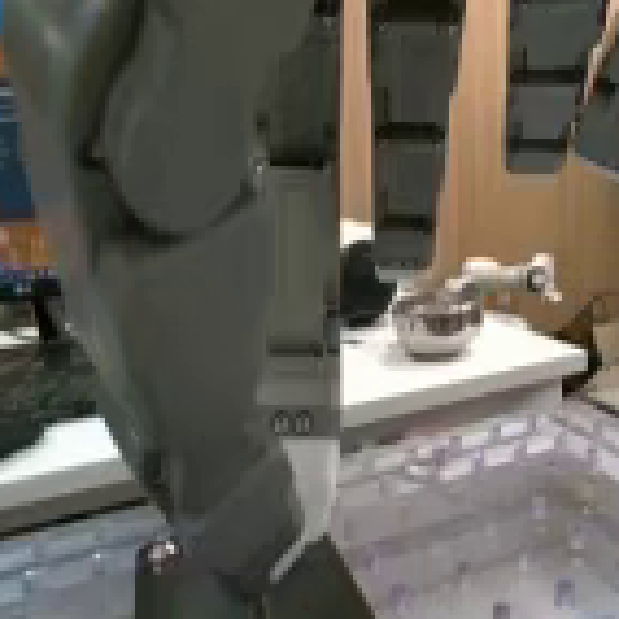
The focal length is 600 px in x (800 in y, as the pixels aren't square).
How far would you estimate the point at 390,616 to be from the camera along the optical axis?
7.48 inches

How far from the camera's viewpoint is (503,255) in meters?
2.859

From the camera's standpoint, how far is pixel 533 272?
8.665 feet

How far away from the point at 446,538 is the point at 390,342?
24.10 inches

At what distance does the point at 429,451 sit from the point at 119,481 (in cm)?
36.0

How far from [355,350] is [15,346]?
21.57 inches

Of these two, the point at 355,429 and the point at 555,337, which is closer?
the point at 355,429

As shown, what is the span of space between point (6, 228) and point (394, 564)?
821mm

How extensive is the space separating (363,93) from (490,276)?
2.651 feet

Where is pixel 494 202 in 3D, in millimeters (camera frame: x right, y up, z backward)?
(890, 388, -2819)

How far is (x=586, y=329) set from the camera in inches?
114.07

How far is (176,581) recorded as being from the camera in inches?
8.18

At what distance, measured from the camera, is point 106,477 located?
1.848ft

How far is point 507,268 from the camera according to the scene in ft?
8.654

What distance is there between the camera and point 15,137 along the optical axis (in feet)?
2.924

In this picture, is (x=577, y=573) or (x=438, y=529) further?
(x=438, y=529)

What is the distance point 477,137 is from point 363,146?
22.78 inches

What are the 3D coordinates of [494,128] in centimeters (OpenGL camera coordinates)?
(87.5, 64.5, -278.5)

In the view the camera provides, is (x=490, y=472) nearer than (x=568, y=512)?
No

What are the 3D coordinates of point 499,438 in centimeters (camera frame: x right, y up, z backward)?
(10.1, -5.2, -30.8)

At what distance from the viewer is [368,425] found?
2.043 feet

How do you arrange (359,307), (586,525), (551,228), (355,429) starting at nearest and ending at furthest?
(586,525)
(355,429)
(359,307)
(551,228)

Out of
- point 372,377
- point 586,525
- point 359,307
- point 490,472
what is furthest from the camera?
point 359,307
